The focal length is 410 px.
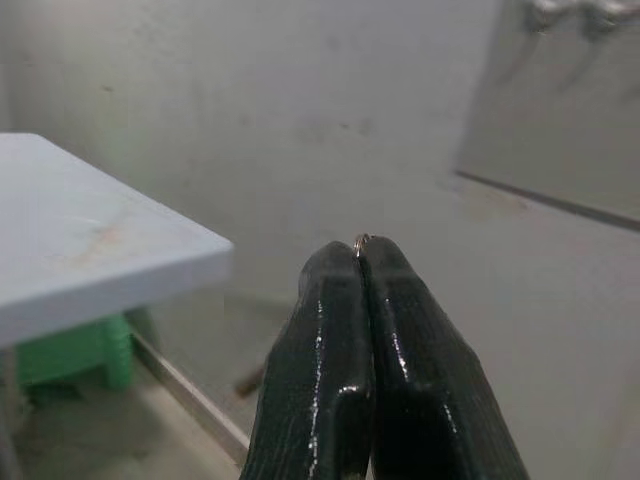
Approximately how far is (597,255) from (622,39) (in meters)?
0.213

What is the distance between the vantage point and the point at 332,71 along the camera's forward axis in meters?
0.611

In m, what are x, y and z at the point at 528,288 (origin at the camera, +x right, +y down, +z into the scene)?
(0.249, 0.061, 0.486)

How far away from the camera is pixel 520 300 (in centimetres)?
49.4

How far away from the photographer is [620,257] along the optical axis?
1.384 ft

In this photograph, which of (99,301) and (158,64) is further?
(158,64)

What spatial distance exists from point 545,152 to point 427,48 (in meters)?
0.195

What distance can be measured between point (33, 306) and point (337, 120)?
452mm

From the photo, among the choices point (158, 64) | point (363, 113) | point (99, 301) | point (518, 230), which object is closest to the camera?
point (99, 301)

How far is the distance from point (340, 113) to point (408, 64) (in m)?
0.124

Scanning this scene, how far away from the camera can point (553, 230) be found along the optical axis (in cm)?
45.7

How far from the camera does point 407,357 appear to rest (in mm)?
61

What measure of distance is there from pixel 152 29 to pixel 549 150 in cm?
84.8

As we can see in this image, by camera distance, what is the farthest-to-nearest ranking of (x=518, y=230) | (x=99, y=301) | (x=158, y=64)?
(x=158, y=64) > (x=518, y=230) > (x=99, y=301)

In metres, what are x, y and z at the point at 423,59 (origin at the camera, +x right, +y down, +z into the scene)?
(0.133, -0.227, 0.519)

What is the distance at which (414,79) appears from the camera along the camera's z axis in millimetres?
532

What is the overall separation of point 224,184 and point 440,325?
2.698 feet

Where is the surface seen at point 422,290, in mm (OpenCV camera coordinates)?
(18, 10, 73)

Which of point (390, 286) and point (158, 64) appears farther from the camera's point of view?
point (158, 64)

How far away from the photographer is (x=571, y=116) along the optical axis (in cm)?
42.5

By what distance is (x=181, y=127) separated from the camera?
35.31 inches

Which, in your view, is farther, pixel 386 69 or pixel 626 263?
pixel 386 69

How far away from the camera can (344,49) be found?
591 mm
